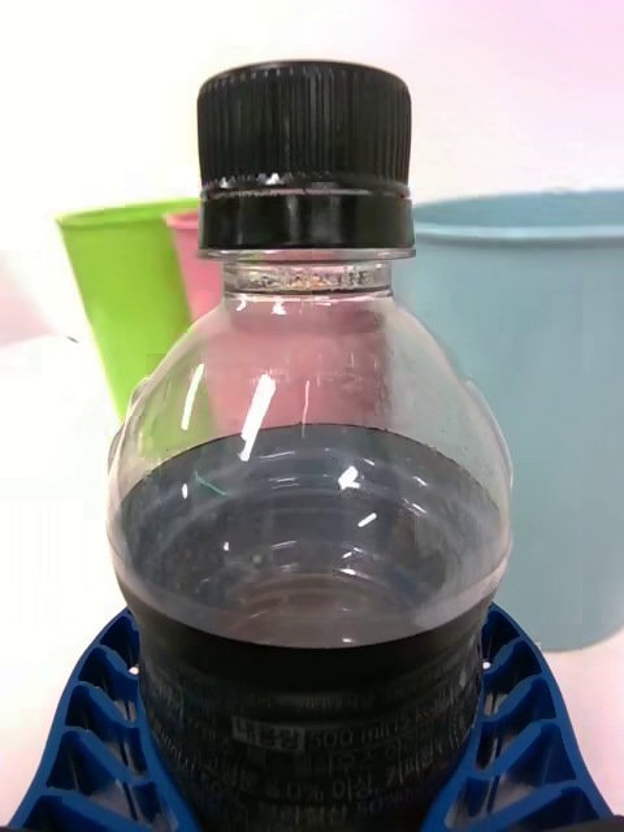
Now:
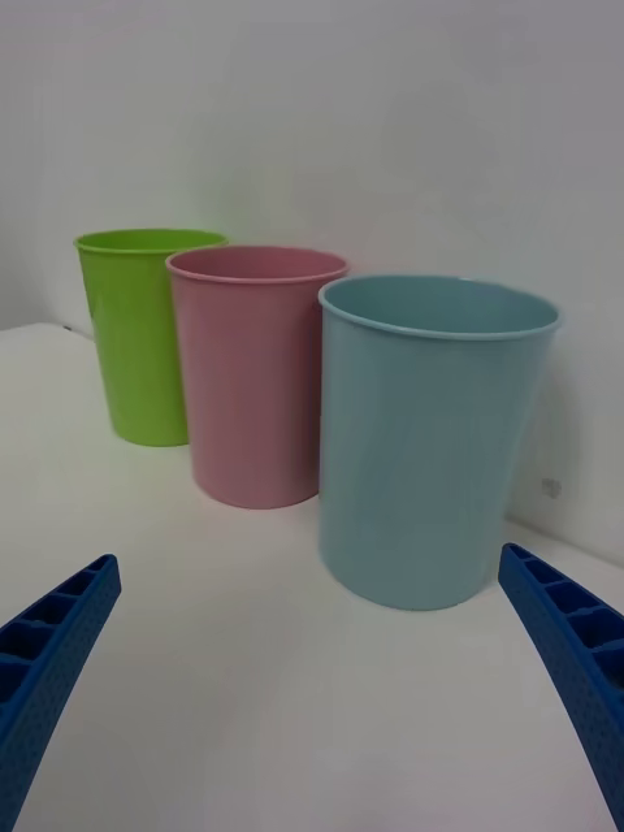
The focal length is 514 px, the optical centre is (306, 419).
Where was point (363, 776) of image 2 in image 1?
out of view
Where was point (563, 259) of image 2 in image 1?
out of view
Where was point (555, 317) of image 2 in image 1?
out of view
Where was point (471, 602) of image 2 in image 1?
out of view
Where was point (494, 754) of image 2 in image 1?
out of view
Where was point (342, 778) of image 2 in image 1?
out of view
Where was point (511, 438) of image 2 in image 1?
out of view
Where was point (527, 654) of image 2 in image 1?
out of view
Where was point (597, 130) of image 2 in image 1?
out of view
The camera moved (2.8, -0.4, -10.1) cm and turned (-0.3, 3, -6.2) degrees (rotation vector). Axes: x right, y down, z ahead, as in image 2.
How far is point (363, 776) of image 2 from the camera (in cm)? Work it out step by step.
Match in image 1: out of view, so can't triangulate
Estimated depth ≈ 28.4 cm
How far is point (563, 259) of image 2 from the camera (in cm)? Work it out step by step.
Match in image 1: out of view, so can't triangulate
Estimated depth ≈ 39.2 cm
